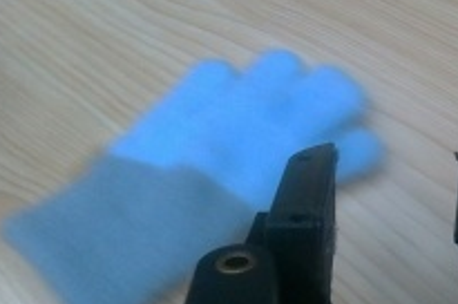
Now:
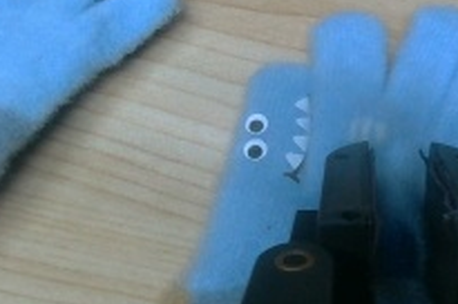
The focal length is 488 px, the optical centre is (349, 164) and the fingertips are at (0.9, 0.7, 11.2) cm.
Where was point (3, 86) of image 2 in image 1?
[253, 185]
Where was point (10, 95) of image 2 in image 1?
[256, 193]
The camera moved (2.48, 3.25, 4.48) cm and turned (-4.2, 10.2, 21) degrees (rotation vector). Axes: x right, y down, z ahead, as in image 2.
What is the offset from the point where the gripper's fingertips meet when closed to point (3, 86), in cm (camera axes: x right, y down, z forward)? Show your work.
Match in image 1: (253, 185)
Lens distortion: small
Without the rotation = (253, 185) rotated by (4.2, -10.2, -21) degrees = (169, 201)
Parallax in x = 169 - 3 = 166 px
Pixels from centre = 169 - 349 = -180 px
Depth = (focal length × move right - pixels from centre × move ahead) / parallax = (488 × 2.48 - (-180) × 4.48) / 166 = (1210.24 - (-806.4)) / 166 = 2016.64 / 166 = 12.1 cm
Right of the camera ≈ -8.7 cm
Down from the camera ≈ -2.0 cm
From the fingertips = (right, down, depth) - fingertips = (-8.7, -2.0, 12.1) - (0.9, 0.7, 11.2) = (-9.6, -2.7, 0.9) cm
Would closing now pinch that exact spot? no
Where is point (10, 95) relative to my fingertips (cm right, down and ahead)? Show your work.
Match in image 1: (256, 193)
Lens distortion: small
Without the rotation = (256, 193) rotated by (4.2, -10.2, -21) degrees = (175, 208)
Parallax in x = 175 - 10 = 165 px
Pixels from centre = 175 - 349 = -174 px
Depth = (focal length × move right - pixels from centre × move ahead) / parallax = (488 × 2.48 - (-174) × 4.48) / 165 = (1210.24 - (-779.52)) / 165 = 1989.76 / 165 = 12.1 cm
Right of the camera = (x - centre x) × depth / focal length = (10 - 349) × 12.1 / 488 = -8.4 cm
Down from the camera = (y - centre y) × depth / focal length = (95 - 164) × 12.1 / 488 = -1.7 cm
From the fingertips = (right, down, depth) - fingertips = (-8.4, -1.7, 12.1) - (0.9, 0.7, 11.2) = (-9.3, -2.4, 0.9) cm
Would closing now pinch that exact spot? no
